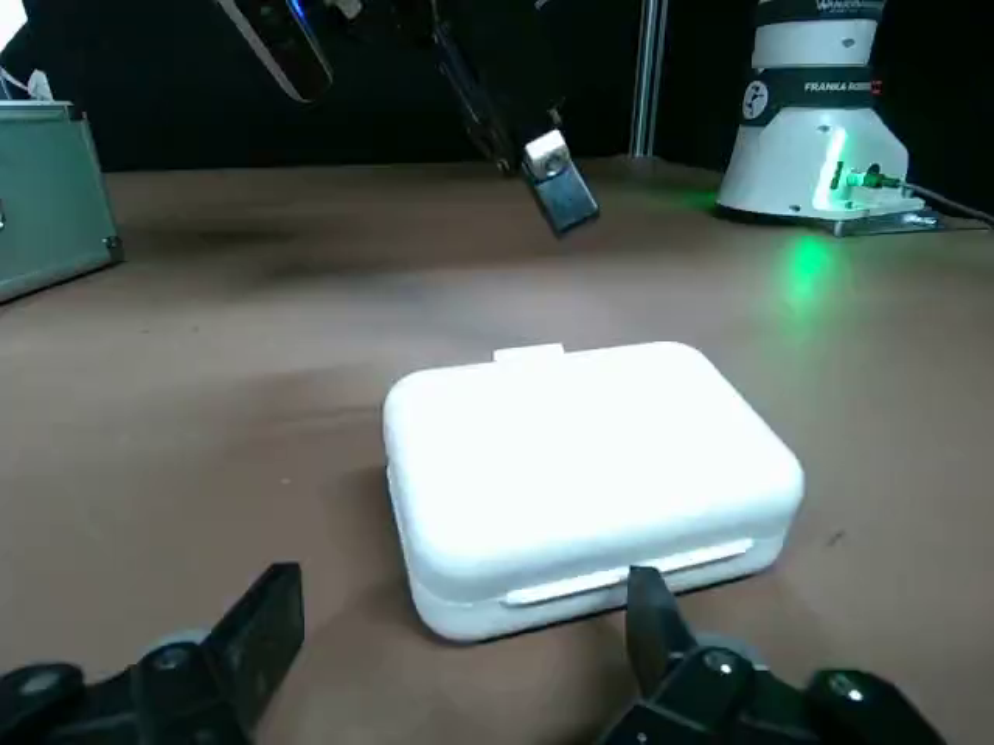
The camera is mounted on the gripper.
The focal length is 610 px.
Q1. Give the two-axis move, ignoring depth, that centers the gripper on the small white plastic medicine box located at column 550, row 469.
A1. Right: 2.1 cm, then up: 2.8 cm

